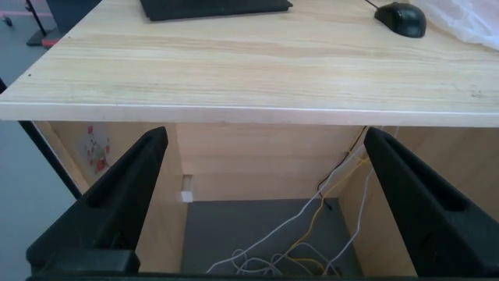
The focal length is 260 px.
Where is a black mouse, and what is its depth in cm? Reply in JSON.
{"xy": [401, 16], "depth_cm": 37.0}
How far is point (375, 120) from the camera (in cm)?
24.3
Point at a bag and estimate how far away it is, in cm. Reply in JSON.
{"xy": [466, 18], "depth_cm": 35.3}
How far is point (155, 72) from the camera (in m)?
0.25
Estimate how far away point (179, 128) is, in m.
0.85
